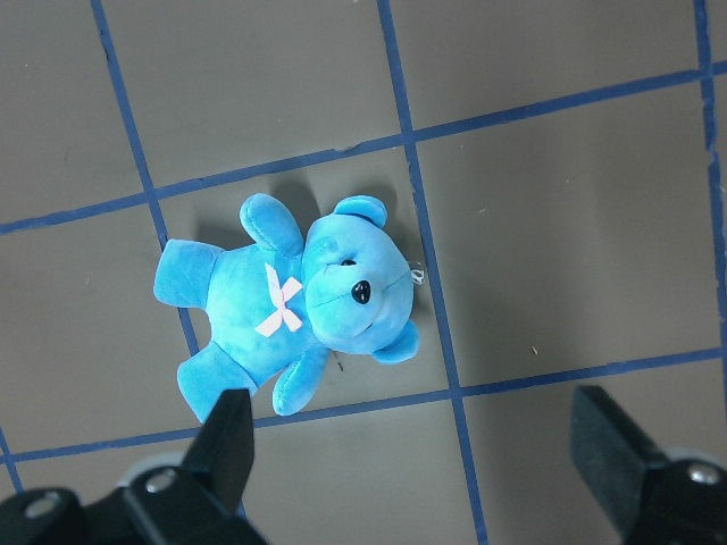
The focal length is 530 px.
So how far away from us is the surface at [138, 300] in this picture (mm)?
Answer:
Roughly 493mm from the viewpoint.
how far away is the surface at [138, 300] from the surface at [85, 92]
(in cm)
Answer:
My estimate is 19.2cm.
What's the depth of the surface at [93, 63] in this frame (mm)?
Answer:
About 463mm.
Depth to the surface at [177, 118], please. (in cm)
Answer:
Approximately 46.3cm.
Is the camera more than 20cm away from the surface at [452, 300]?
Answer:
Yes.
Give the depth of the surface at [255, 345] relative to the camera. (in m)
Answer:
Roughly 0.421m.
